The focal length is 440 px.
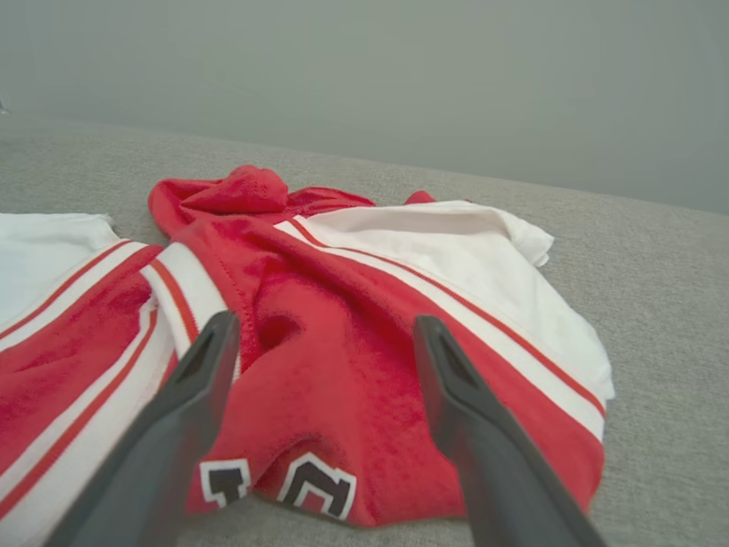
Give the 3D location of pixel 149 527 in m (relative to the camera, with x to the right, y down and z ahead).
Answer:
(-0.030, 0.036, 0.057)

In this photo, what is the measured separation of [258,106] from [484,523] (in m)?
0.599

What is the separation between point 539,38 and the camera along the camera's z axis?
18.75 inches

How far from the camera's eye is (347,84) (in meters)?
0.540

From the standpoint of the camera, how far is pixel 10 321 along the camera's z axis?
0.171m

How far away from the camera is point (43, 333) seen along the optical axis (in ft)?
0.544

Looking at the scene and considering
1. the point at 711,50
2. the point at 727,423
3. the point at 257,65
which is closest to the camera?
the point at 727,423

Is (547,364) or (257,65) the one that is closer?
(547,364)

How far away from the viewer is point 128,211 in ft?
0.835

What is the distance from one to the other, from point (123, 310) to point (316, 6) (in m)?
0.451

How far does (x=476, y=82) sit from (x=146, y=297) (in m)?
0.459

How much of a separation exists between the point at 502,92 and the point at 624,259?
0.305 meters

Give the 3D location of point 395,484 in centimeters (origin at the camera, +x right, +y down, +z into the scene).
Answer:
(1.0, 6.6, 13.7)

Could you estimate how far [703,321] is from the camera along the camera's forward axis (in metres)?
0.243

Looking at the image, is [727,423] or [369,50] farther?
[369,50]

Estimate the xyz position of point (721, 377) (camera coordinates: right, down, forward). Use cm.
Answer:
(16.1, 4.7, 21.3)

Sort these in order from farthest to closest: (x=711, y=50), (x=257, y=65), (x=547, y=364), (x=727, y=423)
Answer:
(x=257, y=65)
(x=711, y=50)
(x=727, y=423)
(x=547, y=364)

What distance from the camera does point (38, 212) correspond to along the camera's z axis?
0.244 metres

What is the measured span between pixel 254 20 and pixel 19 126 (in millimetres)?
292

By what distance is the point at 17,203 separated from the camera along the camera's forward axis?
250mm

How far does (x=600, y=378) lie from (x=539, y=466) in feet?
0.371

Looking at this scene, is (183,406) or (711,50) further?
(711,50)

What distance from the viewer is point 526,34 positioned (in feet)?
1.562
